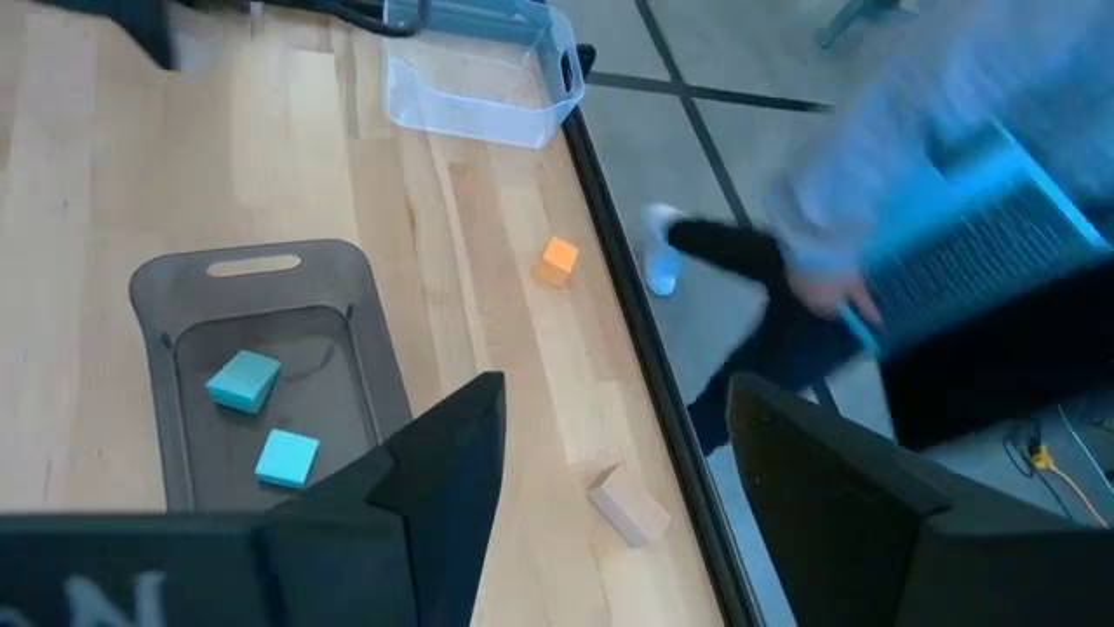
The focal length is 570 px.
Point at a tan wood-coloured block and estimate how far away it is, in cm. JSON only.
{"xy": [636, 514], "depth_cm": 45.0}
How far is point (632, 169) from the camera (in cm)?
197.4
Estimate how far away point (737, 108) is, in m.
2.416
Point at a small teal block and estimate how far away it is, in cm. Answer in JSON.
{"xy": [237, 385], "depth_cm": 37.0}
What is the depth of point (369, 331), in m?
0.456
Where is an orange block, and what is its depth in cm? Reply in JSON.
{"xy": [559, 255], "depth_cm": 53.4}
